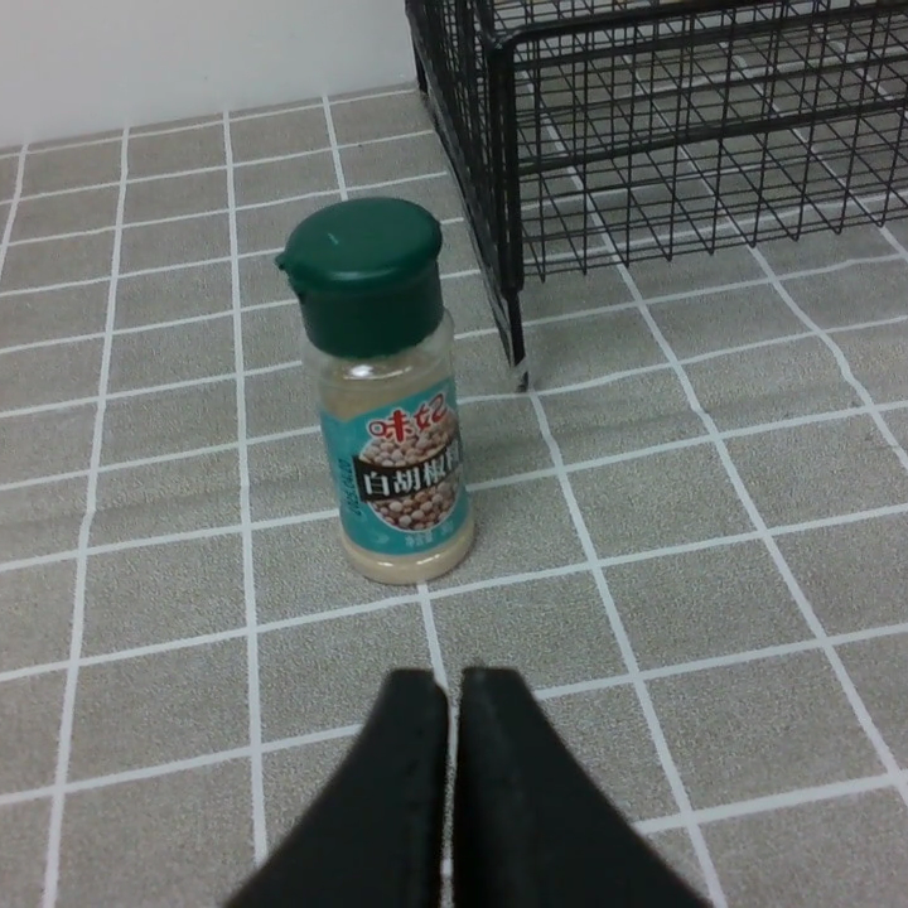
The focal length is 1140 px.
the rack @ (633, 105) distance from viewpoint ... 0.469 m
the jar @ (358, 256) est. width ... 0.033 m
